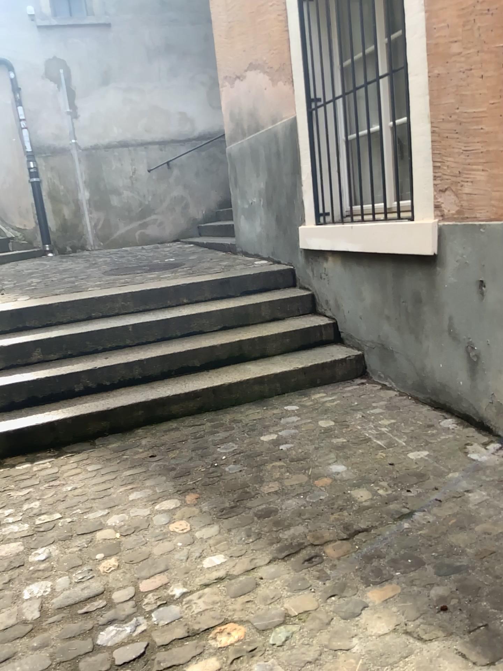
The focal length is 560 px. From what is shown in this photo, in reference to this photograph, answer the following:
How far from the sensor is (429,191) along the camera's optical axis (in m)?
2.58

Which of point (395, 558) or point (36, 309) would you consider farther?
point (36, 309)

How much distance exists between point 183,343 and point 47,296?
1078 millimetres

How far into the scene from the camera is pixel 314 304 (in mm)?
3969

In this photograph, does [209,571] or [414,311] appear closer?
[209,571]

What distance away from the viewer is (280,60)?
13.2 ft

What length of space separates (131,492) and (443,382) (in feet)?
5.06

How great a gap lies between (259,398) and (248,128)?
238 cm

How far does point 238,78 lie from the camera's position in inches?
171

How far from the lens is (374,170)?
338 cm

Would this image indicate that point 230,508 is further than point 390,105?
No

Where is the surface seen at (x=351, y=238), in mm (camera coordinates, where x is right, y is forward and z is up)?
(570, 3141, 506)

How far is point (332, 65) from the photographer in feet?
11.7

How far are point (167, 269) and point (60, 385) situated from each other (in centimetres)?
155

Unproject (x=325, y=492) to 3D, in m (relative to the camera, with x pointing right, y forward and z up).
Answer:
(0.28, 2.11, -0.63)

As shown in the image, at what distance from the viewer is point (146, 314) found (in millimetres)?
3674

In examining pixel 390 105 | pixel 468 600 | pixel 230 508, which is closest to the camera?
pixel 468 600

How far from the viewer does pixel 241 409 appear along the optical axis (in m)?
3.08

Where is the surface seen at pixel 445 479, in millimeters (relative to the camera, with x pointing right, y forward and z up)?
(737, 2100, -573)

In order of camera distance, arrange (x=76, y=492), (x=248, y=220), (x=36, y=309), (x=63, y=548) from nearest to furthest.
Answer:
(x=63, y=548) < (x=76, y=492) < (x=36, y=309) < (x=248, y=220)

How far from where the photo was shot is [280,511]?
6.62 ft

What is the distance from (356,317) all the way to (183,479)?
163cm

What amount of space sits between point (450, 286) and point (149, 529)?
1.66 metres
